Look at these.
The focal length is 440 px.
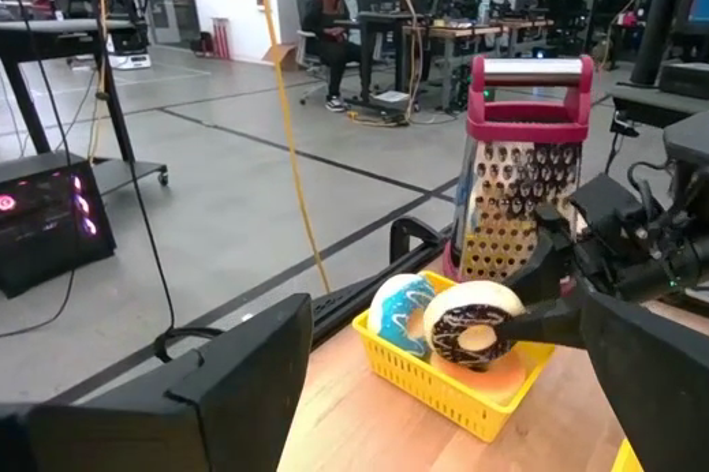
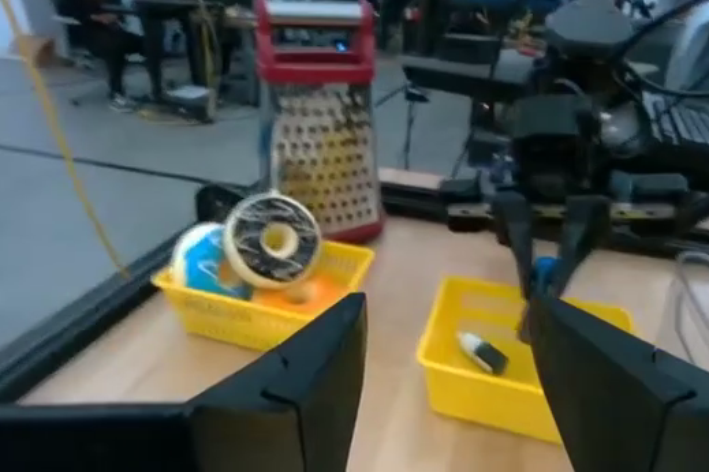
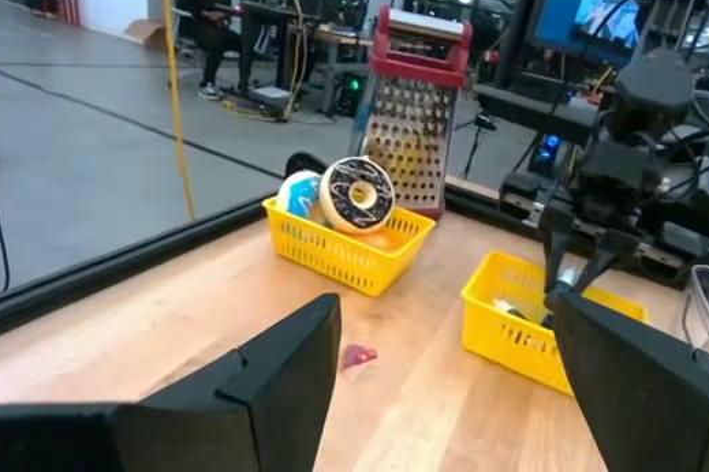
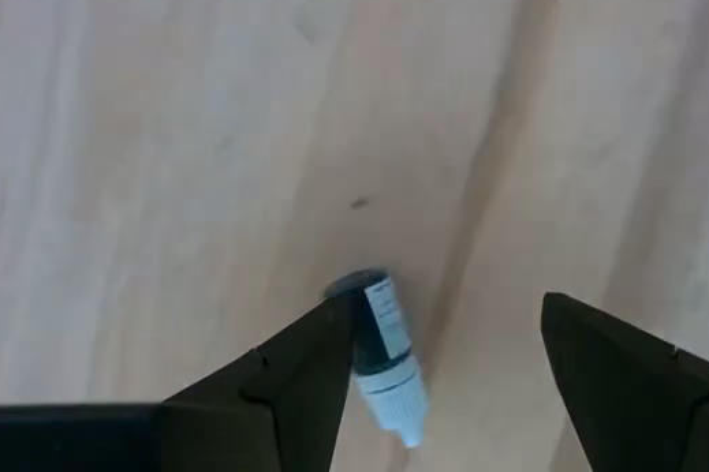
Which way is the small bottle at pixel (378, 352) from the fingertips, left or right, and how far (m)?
Left 0.016m.
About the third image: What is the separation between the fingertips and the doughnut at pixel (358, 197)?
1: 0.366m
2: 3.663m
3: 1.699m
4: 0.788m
1
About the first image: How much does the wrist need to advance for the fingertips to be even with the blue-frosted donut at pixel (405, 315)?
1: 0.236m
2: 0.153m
1
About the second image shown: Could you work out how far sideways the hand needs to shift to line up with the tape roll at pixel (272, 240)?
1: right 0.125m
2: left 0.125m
2
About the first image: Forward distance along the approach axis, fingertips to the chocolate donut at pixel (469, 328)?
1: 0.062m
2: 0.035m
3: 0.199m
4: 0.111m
3
